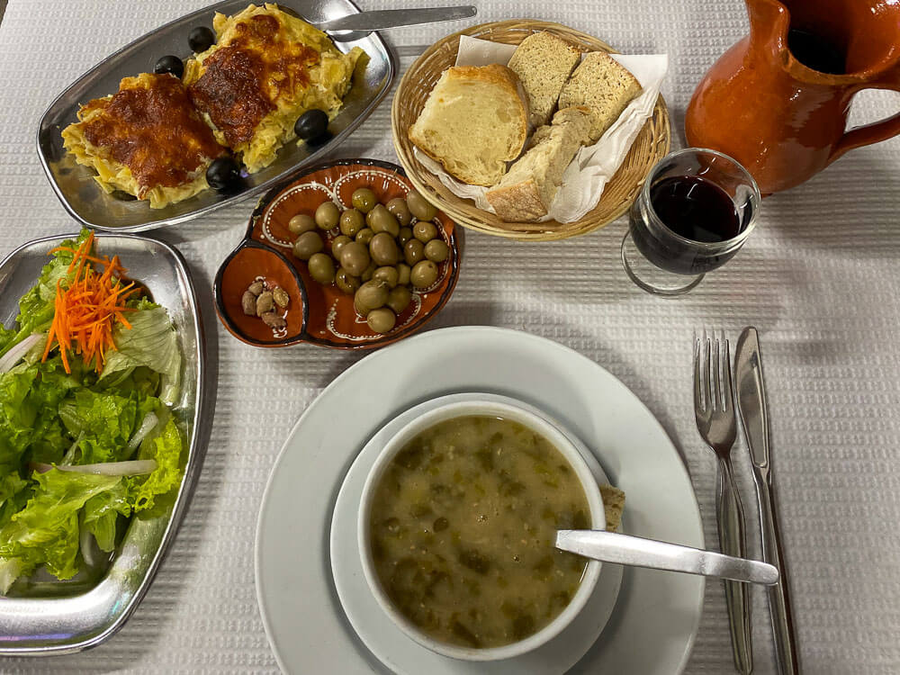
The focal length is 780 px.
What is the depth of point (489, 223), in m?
0.577
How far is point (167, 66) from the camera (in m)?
0.649
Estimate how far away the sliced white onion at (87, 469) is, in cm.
52.9
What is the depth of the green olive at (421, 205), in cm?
57.9
